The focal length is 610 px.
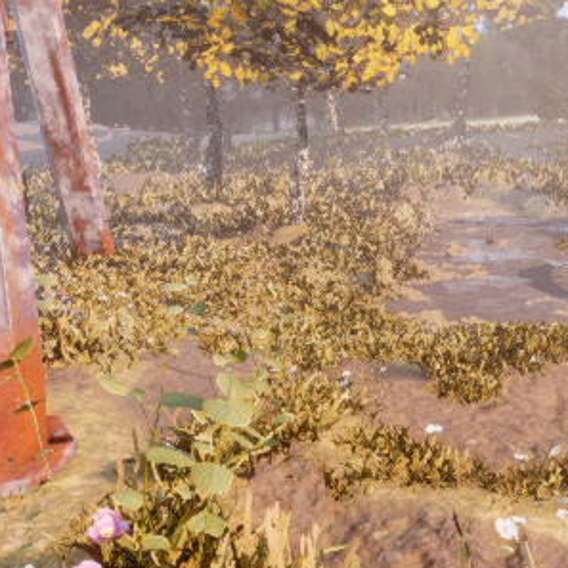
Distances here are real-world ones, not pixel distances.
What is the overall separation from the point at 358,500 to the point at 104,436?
490cm

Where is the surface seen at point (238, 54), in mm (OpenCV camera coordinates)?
(-1664, -8281, 21404)

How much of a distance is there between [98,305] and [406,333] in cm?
877

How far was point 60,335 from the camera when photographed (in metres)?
13.5

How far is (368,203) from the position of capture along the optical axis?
3655 cm

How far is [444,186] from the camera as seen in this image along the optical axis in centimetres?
4338

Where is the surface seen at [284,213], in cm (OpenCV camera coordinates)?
(-3, -345, 2900)

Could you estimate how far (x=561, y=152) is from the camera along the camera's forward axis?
5856 centimetres

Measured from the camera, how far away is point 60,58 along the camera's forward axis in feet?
64.1

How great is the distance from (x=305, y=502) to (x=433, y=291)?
1372 centimetres

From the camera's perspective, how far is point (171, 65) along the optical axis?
68.9 m

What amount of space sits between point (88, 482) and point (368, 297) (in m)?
12.9

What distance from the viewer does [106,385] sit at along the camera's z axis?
19.0ft

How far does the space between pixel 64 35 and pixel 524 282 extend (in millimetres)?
18062

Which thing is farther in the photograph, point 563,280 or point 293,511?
point 563,280

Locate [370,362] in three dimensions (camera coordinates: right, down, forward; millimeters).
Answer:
(1845, 1652, 13447)

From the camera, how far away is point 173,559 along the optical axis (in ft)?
21.7

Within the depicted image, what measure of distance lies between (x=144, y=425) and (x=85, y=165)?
13187mm

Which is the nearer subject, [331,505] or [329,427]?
[331,505]

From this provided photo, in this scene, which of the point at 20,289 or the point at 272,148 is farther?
the point at 272,148

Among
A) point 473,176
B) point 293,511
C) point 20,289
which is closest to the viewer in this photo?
point 293,511

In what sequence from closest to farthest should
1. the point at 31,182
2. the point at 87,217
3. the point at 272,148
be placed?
the point at 87,217 → the point at 31,182 → the point at 272,148

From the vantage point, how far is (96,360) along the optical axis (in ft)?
43.0
